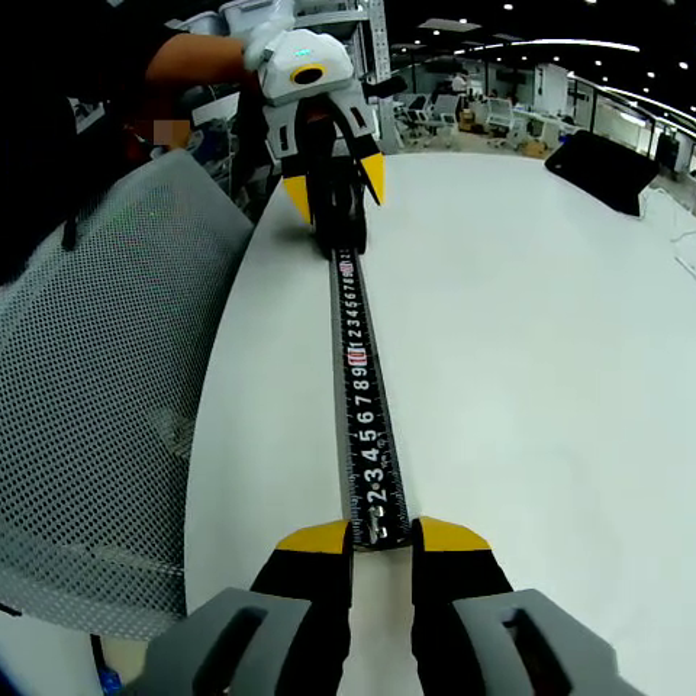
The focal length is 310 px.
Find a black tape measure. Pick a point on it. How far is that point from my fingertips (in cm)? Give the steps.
Where the fingertips would meet: at (391, 507), depth ≈ 12.5 cm
Black tape measure: at (377, 511), depth ≈ 11.9 cm
Ahead = object depth − fingertip depth = 11.9 − 12.5 = -0.6 cm
Right of the fingertips ≈ -0.6 cm
Down from the fingertips ≈ -0.2 cm
Straight-line distance = √(ahead² + right² + down²) = √((-0.6)² + (-0.6)² + (-0.2)²) = 0.9 cm
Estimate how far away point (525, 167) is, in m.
0.457
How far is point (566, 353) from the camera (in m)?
0.178
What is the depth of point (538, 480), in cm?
13.1
